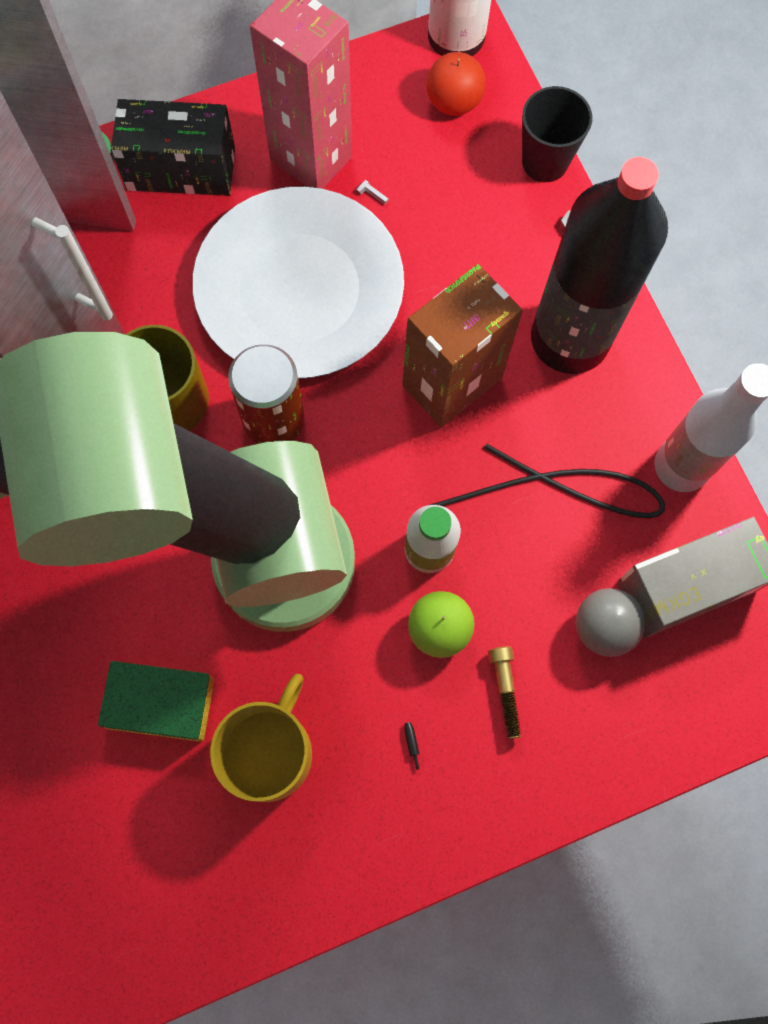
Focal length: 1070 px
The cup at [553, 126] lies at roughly 120.6 centimeters from the camera.
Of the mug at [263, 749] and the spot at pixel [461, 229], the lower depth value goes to the mug at [263, 749].
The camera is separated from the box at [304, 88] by 104.0 centimeters.
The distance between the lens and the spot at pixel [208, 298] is 115.8 centimeters.
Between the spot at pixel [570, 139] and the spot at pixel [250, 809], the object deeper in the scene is the spot at pixel [570, 139].
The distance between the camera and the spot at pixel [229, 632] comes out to 107.7 centimeters.
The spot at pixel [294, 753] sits 104.2 centimeters from the camera.
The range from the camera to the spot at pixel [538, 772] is 104.4 centimeters.
